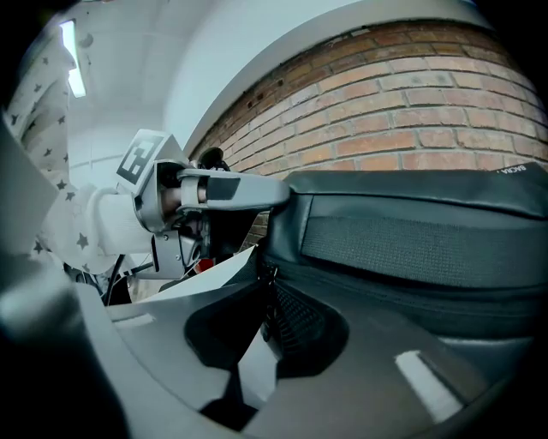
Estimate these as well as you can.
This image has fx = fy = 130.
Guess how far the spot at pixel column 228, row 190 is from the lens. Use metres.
approx. 0.107 metres
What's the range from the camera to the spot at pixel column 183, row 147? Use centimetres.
approx. 85.3 centimetres
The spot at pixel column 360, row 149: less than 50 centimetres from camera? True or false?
true
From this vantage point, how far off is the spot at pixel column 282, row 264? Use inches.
approx. 4.8 inches
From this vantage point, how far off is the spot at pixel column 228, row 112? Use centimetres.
approx. 61.3 centimetres
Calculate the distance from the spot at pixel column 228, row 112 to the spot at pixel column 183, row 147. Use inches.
approx. 21.0 inches
